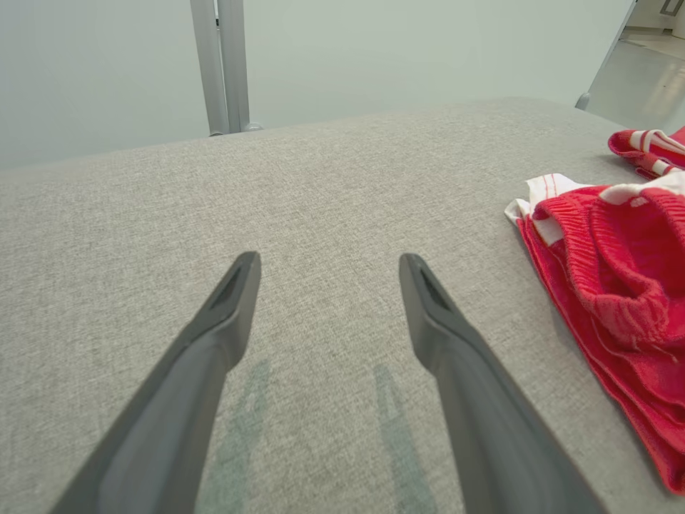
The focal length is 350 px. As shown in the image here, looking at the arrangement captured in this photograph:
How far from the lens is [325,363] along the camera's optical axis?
13.8 cm

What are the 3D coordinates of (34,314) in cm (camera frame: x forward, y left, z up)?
(13.5, 13.0, -2.5)

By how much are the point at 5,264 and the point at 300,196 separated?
159 mm

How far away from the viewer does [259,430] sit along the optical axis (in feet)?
0.385

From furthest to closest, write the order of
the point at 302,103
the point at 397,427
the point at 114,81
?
the point at 302,103
the point at 114,81
the point at 397,427

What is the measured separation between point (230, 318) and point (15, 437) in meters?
0.097

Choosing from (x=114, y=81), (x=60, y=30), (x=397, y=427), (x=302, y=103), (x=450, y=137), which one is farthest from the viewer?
(x=302, y=103)

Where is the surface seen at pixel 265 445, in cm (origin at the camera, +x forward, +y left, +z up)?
(11.4, 2.5, -6.2)

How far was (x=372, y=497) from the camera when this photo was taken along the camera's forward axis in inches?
4.29

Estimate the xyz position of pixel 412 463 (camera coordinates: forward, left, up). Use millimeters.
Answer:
(117, -23, -68)

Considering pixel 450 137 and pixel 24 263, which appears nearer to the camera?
pixel 24 263

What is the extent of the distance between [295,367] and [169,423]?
77mm

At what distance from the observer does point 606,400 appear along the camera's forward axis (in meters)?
0.145

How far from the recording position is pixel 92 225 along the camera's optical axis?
0.181 meters

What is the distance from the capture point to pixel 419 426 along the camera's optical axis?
0.126m

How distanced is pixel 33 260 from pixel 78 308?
0.047 m

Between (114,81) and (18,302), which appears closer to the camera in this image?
(18,302)

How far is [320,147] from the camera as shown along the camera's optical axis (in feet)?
0.941

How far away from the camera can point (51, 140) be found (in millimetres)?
453

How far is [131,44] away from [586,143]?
56.4 cm

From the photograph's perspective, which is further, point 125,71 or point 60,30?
point 125,71

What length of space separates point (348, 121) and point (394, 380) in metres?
0.286

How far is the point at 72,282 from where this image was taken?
0.150m
